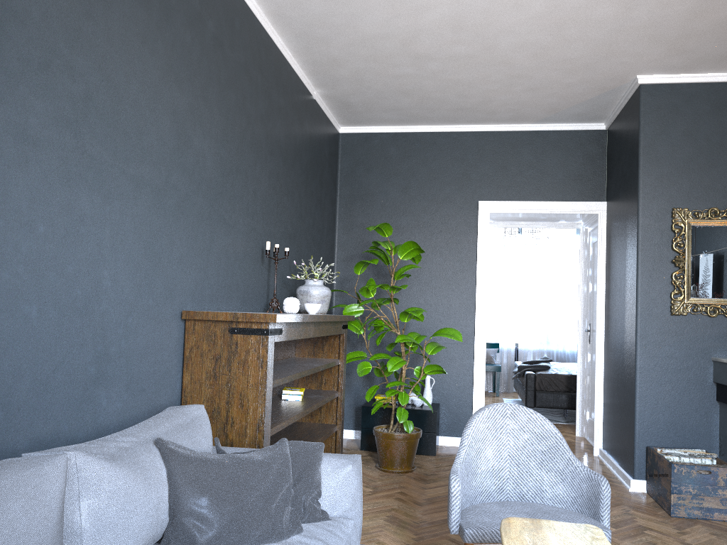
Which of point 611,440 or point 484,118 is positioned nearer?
point 611,440

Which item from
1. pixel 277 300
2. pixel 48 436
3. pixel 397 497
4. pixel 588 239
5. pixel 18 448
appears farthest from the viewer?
pixel 588 239

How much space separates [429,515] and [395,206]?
3.12m

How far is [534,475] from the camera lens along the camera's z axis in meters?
2.71

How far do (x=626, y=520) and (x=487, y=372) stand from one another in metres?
6.43

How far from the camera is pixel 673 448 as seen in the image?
169 inches

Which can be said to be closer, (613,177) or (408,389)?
(613,177)

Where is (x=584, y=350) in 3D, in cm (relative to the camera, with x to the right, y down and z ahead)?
(229, 70, 653)

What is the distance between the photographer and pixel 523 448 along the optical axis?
2738 mm

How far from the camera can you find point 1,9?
1.77 m

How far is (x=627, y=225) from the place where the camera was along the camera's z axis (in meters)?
4.89

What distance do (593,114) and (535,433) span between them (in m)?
3.71

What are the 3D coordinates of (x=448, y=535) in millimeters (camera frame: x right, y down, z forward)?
(461, 1375, 3420)

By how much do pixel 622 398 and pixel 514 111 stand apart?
2568 millimetres

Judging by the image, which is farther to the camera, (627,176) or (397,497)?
(627,176)

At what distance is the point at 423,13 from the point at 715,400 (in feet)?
10.8

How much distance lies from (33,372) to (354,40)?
10.1 feet

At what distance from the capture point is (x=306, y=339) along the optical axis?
15.4ft

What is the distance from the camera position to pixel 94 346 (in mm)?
2251

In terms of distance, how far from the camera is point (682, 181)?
4.54 meters

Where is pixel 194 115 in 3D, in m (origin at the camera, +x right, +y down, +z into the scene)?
(-0.80, -0.80, 3.00)

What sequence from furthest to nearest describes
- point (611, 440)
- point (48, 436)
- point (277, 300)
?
point (611, 440) → point (277, 300) → point (48, 436)

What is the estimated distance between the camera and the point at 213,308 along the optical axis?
10.8 ft
